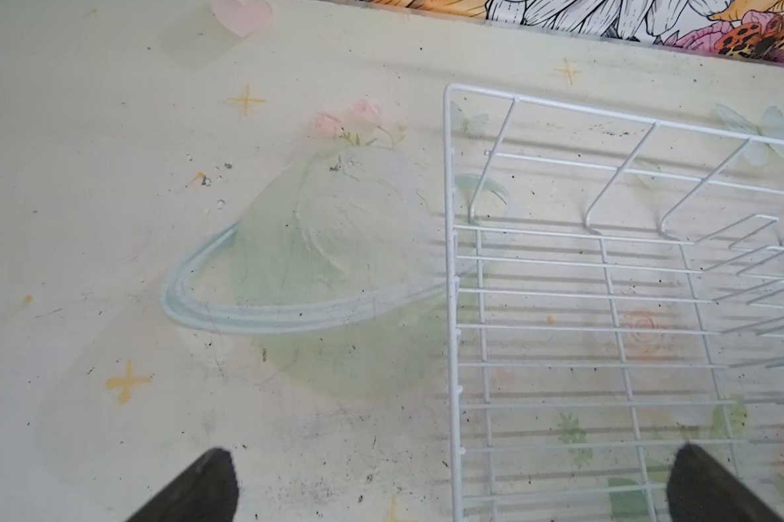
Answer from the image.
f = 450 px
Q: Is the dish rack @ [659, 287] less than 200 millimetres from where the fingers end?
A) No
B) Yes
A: A) No
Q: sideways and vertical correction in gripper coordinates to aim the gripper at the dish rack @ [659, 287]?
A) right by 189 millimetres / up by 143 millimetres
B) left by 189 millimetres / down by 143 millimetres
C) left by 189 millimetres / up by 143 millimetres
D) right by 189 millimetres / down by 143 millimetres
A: D) right by 189 millimetres / down by 143 millimetres
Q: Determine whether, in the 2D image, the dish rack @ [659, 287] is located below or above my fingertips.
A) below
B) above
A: B) above
